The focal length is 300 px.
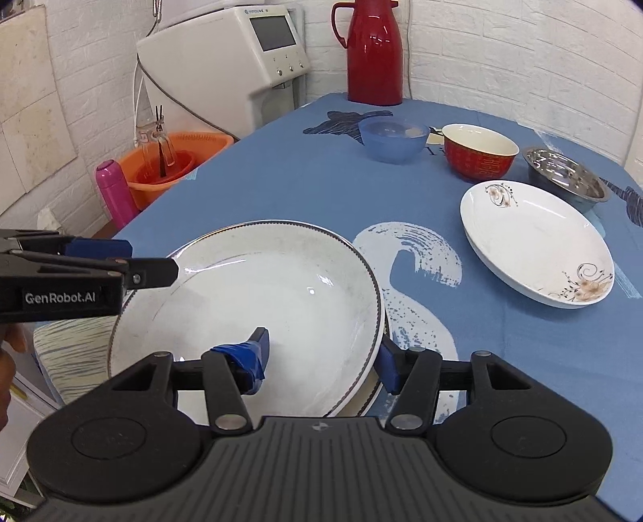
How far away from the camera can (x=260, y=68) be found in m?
0.56

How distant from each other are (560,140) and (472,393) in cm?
79.9

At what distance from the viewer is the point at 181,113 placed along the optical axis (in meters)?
0.72

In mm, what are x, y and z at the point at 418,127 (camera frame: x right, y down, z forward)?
(143, -198, 395)

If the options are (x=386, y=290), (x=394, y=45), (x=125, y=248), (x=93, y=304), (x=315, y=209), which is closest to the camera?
(x=93, y=304)

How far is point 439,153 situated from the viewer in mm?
418

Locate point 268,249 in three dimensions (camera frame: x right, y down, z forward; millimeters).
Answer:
(-33, -8, 183)

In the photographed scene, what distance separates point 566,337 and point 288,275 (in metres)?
0.23

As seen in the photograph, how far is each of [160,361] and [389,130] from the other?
44.5cm

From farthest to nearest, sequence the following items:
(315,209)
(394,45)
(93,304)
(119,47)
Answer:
(119,47), (394,45), (315,209), (93,304)

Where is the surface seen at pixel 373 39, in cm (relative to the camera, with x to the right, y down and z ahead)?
(11.8, -50.5, 53.5)

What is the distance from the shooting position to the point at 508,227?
0.27 meters

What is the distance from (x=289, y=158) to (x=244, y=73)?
354 mm

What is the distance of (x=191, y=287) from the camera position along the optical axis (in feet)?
0.57

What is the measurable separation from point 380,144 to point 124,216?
54.6 centimetres

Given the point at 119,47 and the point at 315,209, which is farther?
the point at 119,47

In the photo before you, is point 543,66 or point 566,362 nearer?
point 566,362

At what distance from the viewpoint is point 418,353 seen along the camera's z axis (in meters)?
0.10

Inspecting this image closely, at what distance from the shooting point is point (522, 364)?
172 mm

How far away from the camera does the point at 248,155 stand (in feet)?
1.44

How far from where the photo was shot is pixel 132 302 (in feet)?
0.51

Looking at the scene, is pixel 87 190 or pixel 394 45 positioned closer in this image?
pixel 394 45

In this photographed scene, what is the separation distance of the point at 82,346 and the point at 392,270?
28.8cm
